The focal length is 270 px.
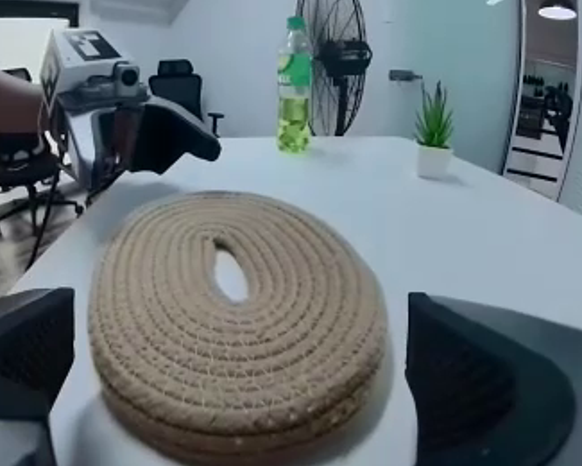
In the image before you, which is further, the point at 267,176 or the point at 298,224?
the point at 267,176

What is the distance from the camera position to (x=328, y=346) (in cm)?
12.2

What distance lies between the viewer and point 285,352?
0.119 metres

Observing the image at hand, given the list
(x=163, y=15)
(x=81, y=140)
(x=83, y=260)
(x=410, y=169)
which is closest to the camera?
(x=81, y=140)

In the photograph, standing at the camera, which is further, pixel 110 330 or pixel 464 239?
pixel 464 239

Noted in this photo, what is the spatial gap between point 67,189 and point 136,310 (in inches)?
102.08

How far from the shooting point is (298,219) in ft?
0.719

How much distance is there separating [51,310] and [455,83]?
7.247 feet

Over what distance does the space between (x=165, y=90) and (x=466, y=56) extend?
243.1 centimetres

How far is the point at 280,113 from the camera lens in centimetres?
45.1

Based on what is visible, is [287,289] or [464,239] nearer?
[287,289]

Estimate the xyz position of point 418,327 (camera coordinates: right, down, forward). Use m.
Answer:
(0.052, 0.040, 0.113)

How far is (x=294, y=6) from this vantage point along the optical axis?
169.5 cm

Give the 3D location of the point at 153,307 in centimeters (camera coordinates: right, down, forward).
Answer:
(-7.0, 4.2, 13.4)

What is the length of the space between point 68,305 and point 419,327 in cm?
14.5

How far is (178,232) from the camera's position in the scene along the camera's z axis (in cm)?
19.7

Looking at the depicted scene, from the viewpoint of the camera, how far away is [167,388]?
0.319ft

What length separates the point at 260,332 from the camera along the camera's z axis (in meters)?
0.128

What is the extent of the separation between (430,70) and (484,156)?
2.359 feet

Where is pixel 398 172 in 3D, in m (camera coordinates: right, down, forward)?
(0.167, -0.086, 0.409)

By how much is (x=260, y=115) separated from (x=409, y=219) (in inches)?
90.58

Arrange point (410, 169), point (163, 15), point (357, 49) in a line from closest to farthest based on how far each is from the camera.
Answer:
point (410, 169)
point (357, 49)
point (163, 15)

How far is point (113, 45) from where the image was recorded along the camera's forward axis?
0.654 feet
